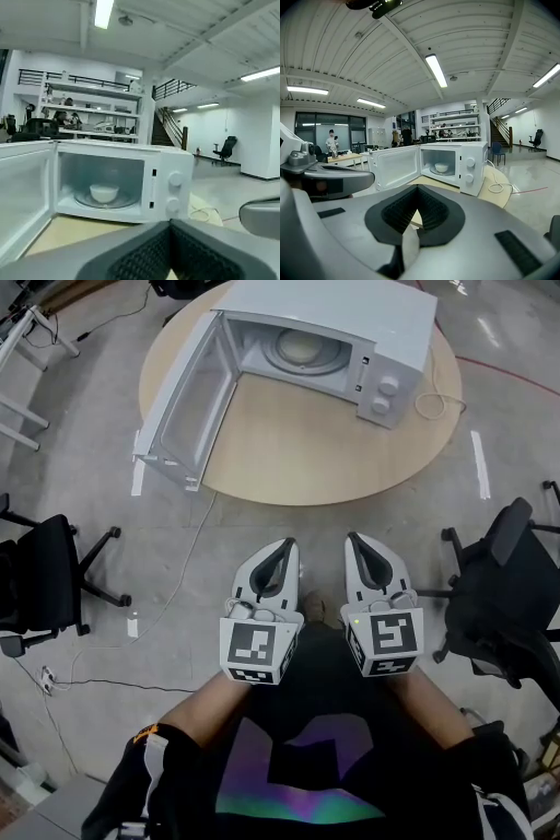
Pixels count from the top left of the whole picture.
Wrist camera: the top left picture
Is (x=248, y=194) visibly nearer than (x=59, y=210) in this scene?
No

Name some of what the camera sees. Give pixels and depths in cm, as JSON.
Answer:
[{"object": "bowl", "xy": [104, 193], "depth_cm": 57.0}]

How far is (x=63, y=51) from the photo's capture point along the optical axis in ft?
10.680

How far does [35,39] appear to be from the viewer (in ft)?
9.954

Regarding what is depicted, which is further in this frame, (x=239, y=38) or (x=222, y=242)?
(x=239, y=38)

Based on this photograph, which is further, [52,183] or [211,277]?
[52,183]

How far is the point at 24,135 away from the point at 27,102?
17.831ft

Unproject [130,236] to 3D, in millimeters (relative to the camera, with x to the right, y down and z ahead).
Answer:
(-6, 52, 84)

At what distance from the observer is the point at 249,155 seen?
458.2 centimetres

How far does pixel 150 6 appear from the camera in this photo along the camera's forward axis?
2042 millimetres

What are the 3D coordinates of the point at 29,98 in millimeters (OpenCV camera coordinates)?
(-3945, -1423, 5537)

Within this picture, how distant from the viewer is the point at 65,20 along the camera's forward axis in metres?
2.484

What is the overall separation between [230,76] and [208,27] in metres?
2.117

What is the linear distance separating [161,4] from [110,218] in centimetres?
262.4

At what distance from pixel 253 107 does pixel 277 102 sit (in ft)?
2.464

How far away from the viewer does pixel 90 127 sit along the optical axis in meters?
3.338

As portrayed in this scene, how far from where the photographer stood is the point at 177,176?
45.7 cm

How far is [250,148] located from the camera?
14.912 ft
